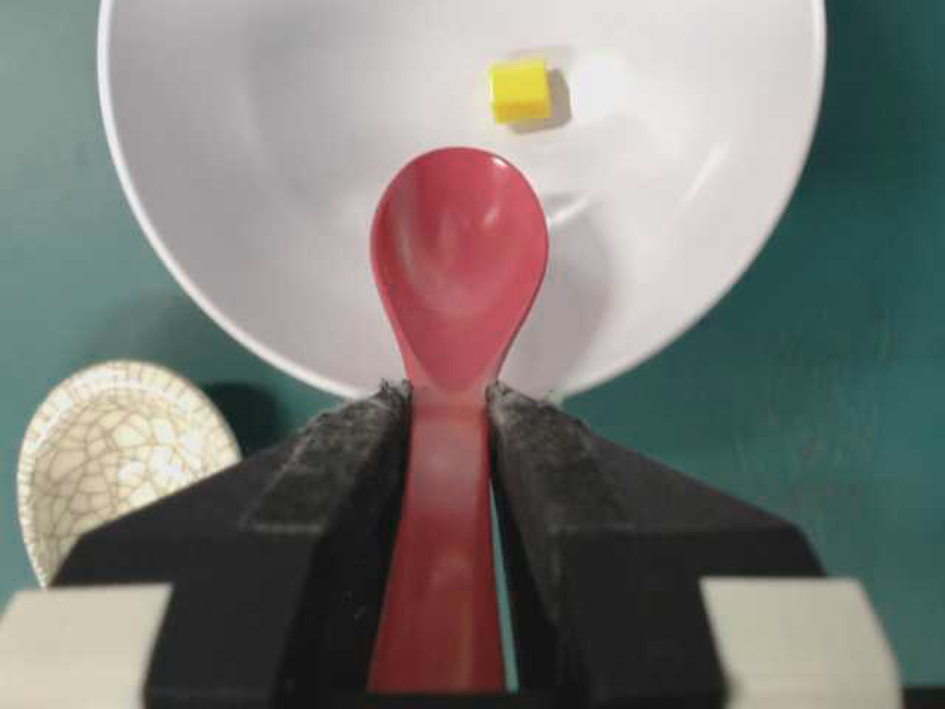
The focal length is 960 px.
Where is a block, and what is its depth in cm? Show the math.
Position in the image: (519, 90)
Edges: (517, 61), (523, 120)
Span in pixels = sqrt((523 - 517)^2 + (120 - 61)^2) = 59 px
Actual span ≈ 1.4 cm
Depth = focal length * actual span / span in pixels = 960 * 1.4 / 59 = 22.8 cm
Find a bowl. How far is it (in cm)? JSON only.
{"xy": [238, 177], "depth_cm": 22.8}
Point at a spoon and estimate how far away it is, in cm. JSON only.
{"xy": [458, 279], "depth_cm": 19.8}
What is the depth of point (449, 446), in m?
0.13
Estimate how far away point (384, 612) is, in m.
0.11
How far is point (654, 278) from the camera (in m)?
0.22
